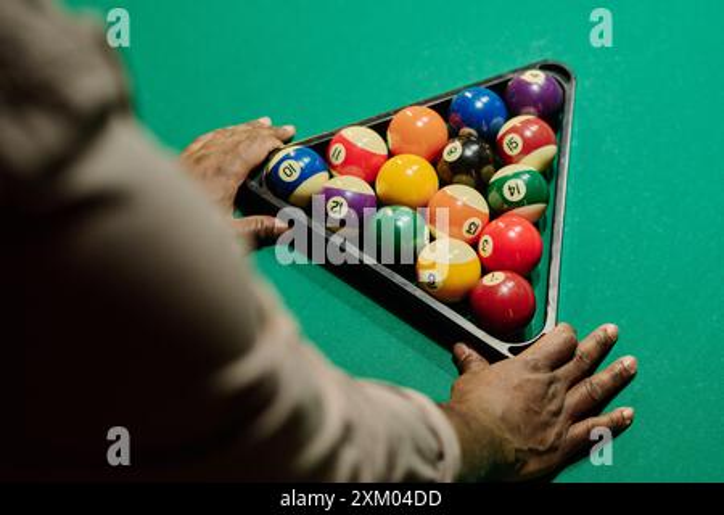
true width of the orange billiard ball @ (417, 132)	2.2in
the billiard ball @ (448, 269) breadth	2.1in
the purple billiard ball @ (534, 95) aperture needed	2.2in
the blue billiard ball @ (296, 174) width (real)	2.2in
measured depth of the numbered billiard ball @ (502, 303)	41.4in
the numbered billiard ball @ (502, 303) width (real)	2.3in
